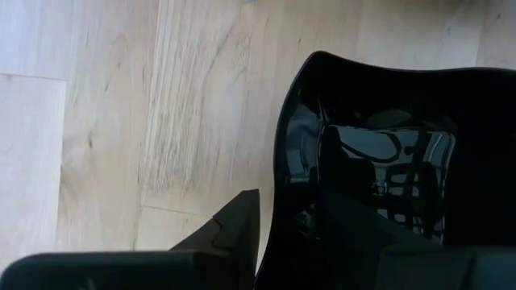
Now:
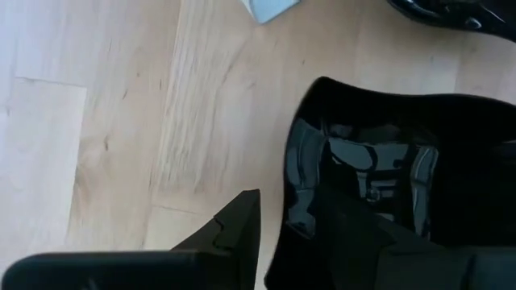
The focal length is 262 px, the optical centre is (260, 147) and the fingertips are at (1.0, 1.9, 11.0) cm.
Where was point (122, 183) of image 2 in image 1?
[109, 182]
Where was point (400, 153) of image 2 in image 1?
[410, 140]
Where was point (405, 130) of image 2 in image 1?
[416, 113]
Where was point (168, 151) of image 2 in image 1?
[155, 147]
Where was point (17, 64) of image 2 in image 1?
out of view
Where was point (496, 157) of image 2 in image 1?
out of view
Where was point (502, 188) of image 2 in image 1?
out of view
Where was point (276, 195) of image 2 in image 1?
[269, 190]
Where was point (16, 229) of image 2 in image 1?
[4, 230]
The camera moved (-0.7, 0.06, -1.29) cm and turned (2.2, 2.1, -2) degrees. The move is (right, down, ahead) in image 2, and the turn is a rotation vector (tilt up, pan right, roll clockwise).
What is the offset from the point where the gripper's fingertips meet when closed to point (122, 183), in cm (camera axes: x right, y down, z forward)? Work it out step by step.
Match in image 1: (109, 182)
Lens distortion: small
Without the rotation = (109, 182) rotated by (-2.2, -2.1, 2) degrees = (94, 188)
Disparity in x = 94 - 122 = -28 px
Pixels from centre = 94 - 260 = -166 px
Depth = (focal length × move right - pixels from centre × move ahead) / disparity = (262 × (-0.7) - (-166) × (-1.29)) / (-28) = (-183.4 - 214.14) / (-28) = -397.54 / (-28) = 14.2 cm
Right of the camera = (x - centre x) × depth / focal length = (122 - 260) × 14.2 / 262 = -7.5 cm
Down from the camera = (y - centre y) × depth / focal length = (183 - 147) × 14.2 / 262 = 2.0 cm
Offset = (right, down, depth) - fingertips = (-7.5, 2.0, 14.2) - (1.0, 1.9, 11.0) = (-8.5, 0.1, 3.2) cm
Between the fingers? no
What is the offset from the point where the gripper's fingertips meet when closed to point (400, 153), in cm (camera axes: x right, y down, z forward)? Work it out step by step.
Match in image 1: (410, 140)
Lens distortion: small
Without the rotation = (410, 140) rotated by (-2.2, -2.1, 2) degrees = (397, 155)
Disparity in x = 397 - 400 = -3 px, too small to triangulate
Depth ≈ 11.8 cm
Right of the camera = (x - centre x) × depth / focal length = (400 - 260) × 11.8 / 262 = 6.3 cm
Down from the camera = (y - centre y) × depth / focal length = (153 - 147) × 11.8 / 262 = 0.3 cm
Offset = (right, down, depth) - fingertips = (6.3, 0.3, 11.8) - (1.0, 1.9, 11.0) = (5.3, -1.6, 0.8) cm
Between the fingers? no
